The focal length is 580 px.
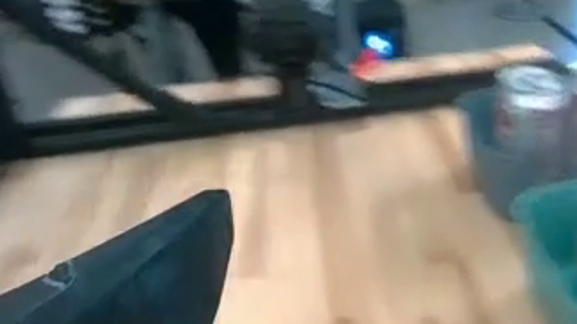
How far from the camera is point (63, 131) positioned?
0.834 metres

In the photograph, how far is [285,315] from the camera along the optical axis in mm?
491

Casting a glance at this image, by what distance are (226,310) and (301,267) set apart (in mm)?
75

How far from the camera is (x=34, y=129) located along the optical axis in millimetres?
850

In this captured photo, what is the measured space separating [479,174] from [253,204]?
239 millimetres

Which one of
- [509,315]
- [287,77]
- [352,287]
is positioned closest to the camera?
[509,315]

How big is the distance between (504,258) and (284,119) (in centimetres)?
37.1

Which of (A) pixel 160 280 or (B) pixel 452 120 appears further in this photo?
(B) pixel 452 120

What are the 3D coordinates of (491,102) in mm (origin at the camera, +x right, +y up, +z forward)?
(213, 62, 587)

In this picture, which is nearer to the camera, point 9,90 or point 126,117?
point 9,90

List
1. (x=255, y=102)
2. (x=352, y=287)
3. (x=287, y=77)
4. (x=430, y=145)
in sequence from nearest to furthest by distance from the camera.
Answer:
(x=352, y=287) → (x=430, y=145) → (x=287, y=77) → (x=255, y=102)

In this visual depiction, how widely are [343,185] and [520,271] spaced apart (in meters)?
0.225

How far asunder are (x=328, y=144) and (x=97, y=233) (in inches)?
10.81

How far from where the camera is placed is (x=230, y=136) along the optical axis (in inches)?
31.00

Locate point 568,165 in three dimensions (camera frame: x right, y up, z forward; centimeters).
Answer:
(27.3, -0.5, 53.6)

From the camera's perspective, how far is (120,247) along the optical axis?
8.6cm

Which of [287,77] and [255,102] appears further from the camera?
[255,102]

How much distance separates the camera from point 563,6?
3.491 metres

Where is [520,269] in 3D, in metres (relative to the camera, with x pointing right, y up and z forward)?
(0.200, -0.094, 0.487)

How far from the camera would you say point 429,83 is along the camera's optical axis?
806mm

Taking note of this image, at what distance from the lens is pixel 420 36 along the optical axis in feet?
10.180

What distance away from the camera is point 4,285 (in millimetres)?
585

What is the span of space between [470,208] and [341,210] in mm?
132
